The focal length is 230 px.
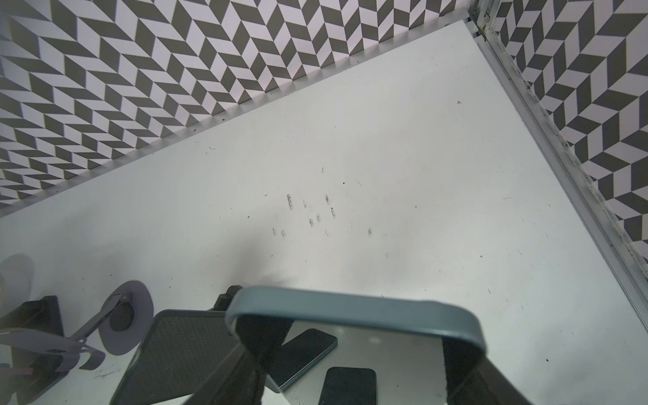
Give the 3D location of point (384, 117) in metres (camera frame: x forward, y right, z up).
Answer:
(0.315, 0.056, 0.125)

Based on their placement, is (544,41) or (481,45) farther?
(481,45)

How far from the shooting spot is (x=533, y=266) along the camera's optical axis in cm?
23.8

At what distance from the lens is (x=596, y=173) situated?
273 mm

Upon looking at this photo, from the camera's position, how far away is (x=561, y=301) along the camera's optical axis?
0.740 feet

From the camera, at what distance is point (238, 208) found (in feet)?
1.035

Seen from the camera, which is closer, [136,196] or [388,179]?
[388,179]

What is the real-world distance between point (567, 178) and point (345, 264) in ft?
0.961

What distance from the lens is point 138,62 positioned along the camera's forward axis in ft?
0.933

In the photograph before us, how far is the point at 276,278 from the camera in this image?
0.280m

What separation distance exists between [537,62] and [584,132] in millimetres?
108

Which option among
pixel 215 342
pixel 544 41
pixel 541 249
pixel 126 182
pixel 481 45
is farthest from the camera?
pixel 126 182

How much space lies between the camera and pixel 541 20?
0.278 metres

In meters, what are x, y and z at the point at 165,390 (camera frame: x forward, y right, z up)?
(0.176, -0.143, -0.131)

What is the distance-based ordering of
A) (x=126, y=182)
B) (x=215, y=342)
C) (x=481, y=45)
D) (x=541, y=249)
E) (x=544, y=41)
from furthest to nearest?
(x=126, y=182) > (x=481, y=45) > (x=544, y=41) > (x=541, y=249) > (x=215, y=342)

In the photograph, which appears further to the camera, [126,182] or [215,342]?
[126,182]

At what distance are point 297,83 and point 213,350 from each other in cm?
35.4

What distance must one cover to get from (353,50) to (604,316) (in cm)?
43.0

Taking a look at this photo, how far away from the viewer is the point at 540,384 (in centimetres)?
21.1

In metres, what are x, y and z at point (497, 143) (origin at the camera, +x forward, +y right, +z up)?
(0.279, 0.188, 0.081)

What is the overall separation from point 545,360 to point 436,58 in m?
0.367

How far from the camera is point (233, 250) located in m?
0.299

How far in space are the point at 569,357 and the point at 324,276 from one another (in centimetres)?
25.1
